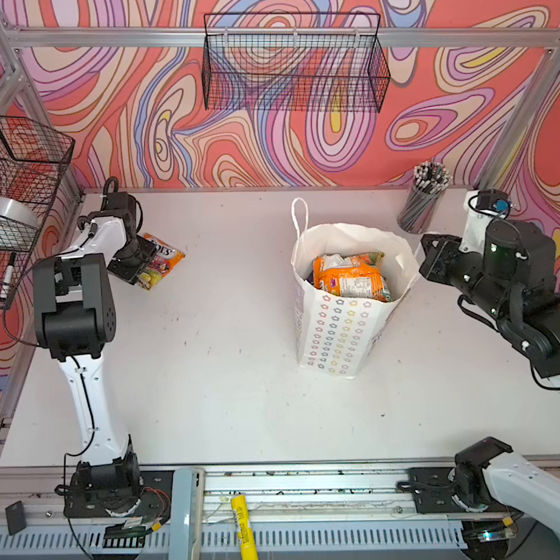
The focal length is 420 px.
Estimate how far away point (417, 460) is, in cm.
81.9
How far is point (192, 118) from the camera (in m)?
1.104
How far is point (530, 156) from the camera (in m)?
1.072
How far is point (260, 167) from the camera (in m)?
1.230
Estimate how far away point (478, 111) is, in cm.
109.6
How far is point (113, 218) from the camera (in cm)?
75.3
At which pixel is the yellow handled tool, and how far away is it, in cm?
(239, 502), 71.5 cm
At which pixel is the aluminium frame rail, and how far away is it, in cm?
(220, 37), 90.2 cm
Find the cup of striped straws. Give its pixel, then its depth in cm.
(432, 179), 101.6 cm
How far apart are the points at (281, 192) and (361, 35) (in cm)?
50.5
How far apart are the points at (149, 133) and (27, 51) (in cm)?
32.2
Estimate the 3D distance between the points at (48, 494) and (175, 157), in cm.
81.9
